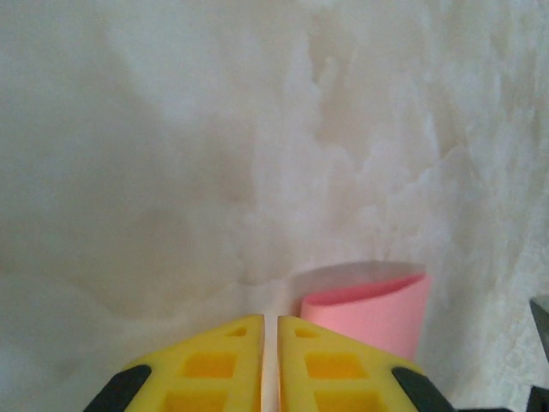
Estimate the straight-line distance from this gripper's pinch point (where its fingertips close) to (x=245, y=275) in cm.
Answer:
1.7

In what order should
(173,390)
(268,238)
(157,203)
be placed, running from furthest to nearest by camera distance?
(268,238) → (157,203) → (173,390)

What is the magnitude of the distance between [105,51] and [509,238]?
0.301 metres

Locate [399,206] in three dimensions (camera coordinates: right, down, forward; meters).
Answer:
(0.057, -0.001, 0.146)

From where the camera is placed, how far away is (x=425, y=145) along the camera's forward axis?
15.4 centimetres

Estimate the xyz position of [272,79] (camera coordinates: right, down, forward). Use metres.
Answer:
(0.001, -0.036, 0.094)

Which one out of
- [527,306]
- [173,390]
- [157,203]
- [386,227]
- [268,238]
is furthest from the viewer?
[527,306]

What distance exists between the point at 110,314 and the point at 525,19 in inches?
11.30

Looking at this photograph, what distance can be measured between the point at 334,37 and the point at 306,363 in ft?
0.312

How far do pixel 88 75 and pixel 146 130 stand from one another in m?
0.015

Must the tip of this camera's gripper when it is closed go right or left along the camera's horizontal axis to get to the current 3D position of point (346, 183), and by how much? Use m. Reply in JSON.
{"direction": "right", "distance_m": 0.027}

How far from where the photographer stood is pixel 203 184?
0.084 meters

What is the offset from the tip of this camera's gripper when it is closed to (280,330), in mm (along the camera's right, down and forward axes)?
(2, -5, -13)

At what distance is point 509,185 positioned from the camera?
244mm

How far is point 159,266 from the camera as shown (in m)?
0.080

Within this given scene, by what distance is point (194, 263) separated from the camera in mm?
86

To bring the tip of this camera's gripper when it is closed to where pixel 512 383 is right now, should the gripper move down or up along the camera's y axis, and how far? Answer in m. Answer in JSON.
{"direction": "down", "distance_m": 0.139}

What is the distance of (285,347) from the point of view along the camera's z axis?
0.072 meters

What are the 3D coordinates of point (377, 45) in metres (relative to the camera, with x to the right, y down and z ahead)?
(0.039, -0.059, 0.121)

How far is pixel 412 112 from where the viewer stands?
0.469 feet

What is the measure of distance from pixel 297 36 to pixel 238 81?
0.026 meters

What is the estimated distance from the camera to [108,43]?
67 millimetres

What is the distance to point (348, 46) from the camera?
0.367ft

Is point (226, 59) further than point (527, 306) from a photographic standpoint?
No

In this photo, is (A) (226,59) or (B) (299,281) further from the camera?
(B) (299,281)

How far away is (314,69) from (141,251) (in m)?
0.073

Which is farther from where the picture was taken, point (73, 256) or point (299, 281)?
point (299, 281)
